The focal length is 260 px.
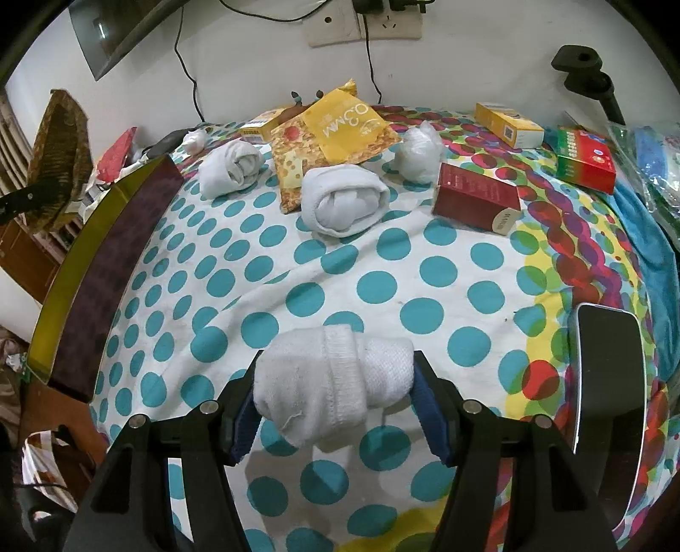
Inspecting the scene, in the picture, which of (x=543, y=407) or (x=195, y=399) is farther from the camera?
(x=195, y=399)

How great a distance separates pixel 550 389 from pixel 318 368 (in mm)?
126

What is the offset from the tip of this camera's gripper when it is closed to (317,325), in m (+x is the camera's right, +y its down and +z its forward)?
(-0.017, -0.014, 0.026)

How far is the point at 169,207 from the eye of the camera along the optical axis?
0.935ft

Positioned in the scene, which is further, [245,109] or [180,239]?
[245,109]

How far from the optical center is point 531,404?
10.3 centimetres

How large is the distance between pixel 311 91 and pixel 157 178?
0.280 metres

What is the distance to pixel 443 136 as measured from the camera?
254mm

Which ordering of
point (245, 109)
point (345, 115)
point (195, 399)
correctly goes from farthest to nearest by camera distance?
point (245, 109), point (345, 115), point (195, 399)

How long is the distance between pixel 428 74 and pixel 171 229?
0.400 meters

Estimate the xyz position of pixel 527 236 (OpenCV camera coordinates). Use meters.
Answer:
(0.138, -0.039, 0.161)

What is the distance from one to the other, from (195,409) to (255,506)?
8.3cm

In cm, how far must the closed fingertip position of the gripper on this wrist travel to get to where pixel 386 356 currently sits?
3.4

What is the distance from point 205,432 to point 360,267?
134 mm

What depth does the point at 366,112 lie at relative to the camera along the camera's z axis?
0.603ft

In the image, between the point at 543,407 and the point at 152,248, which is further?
the point at 152,248

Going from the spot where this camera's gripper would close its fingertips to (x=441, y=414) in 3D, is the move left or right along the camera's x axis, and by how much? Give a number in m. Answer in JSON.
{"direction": "right", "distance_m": 0.029}

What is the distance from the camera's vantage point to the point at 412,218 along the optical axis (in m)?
0.176

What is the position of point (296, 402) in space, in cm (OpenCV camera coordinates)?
(-1.6, 4.0, 8.4)

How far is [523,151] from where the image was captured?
222mm

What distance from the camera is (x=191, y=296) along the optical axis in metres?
0.187

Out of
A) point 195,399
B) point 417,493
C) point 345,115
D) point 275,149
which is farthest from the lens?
point 275,149

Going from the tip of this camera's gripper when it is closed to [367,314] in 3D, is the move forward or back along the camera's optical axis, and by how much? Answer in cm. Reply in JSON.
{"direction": "forward", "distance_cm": 2.4}

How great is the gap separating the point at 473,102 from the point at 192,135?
0.467m

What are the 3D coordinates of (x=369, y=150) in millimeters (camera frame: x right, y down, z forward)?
(20, -110, 190)

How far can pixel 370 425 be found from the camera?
0.385 feet

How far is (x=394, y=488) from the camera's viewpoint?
0.097 metres
